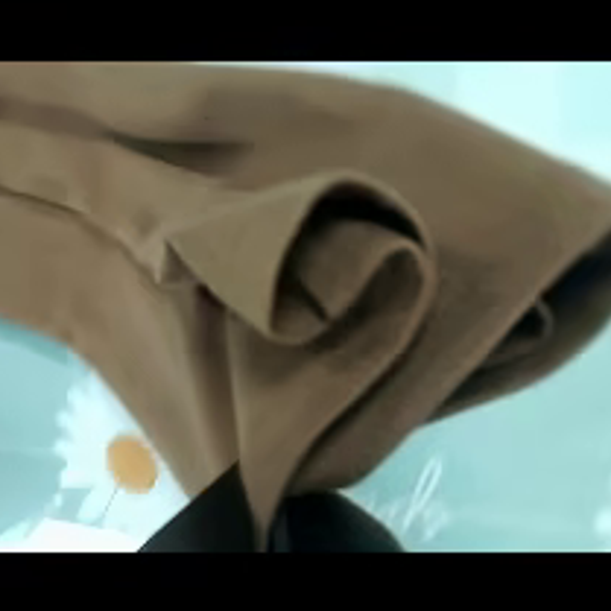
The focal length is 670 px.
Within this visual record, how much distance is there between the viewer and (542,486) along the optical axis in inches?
12.51

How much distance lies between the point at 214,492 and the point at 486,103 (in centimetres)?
21.4

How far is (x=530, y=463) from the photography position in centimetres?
31.8

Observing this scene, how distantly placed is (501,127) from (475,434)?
14.1 centimetres

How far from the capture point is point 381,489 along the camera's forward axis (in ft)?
1.14

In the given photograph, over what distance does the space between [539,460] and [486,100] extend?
0.536 feet

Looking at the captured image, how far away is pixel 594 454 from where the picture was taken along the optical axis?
308 millimetres

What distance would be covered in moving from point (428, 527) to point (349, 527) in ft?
0.71

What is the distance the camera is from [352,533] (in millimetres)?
137

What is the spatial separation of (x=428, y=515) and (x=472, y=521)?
21 millimetres

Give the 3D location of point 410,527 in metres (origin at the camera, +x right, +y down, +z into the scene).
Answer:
(0.054, 0.114, 0.342)

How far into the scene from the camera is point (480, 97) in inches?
11.72

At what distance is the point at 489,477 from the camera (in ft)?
1.07

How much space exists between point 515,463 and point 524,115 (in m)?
0.16

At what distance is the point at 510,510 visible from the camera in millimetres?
324

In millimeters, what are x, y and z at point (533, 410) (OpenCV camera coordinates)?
(105, 49, 315)

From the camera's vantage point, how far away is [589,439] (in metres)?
0.31

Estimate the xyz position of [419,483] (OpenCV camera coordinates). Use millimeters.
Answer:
(57, 90, 338)
